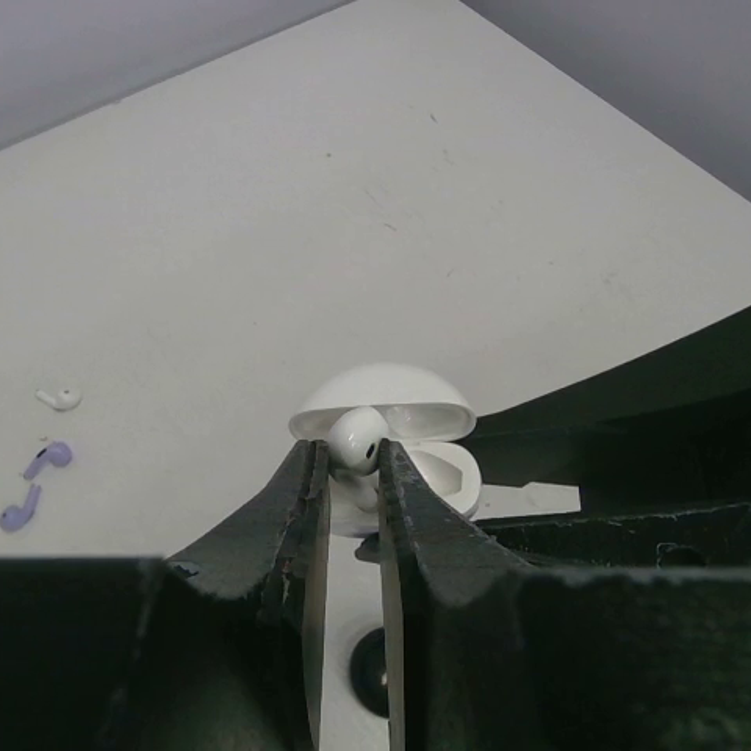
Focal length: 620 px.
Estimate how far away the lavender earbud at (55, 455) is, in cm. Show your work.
Real size: about 2.9 cm
Edge pixels: (29, 466), (71, 449)
Size in the image = sqrt((71 - 29)^2 + (466 - 449)^2) = 45 px
Depth = focal length * real size / size in the image = 620 * 2.9 / 45 = 40.0 cm
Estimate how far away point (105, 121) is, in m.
0.58
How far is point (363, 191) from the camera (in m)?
0.55
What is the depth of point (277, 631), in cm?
6.2
